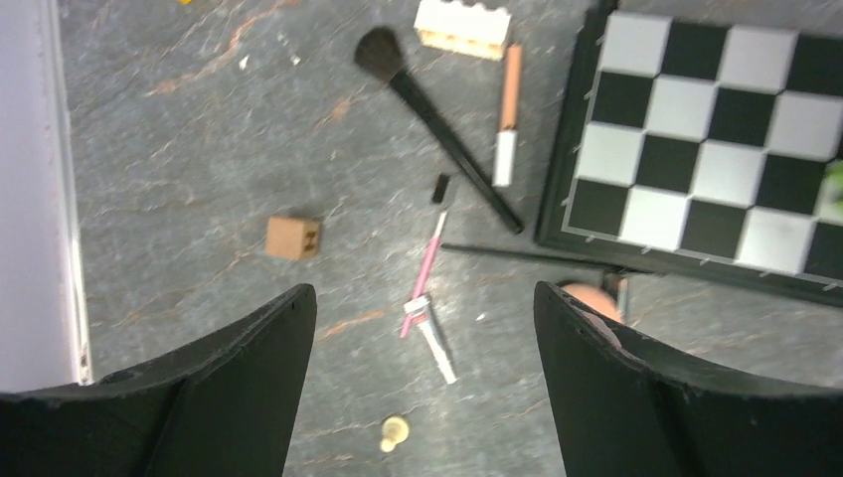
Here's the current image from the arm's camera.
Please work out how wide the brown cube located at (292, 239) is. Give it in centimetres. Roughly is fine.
around 4 centimetres
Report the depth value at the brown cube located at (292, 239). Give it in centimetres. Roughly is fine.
around 33 centimetres
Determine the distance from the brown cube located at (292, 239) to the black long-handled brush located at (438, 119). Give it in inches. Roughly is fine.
around 6 inches
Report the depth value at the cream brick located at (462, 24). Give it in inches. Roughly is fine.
around 12 inches
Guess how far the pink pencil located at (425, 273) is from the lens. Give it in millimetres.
around 337 millimetres
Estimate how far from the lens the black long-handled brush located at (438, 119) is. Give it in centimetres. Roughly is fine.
around 32 centimetres
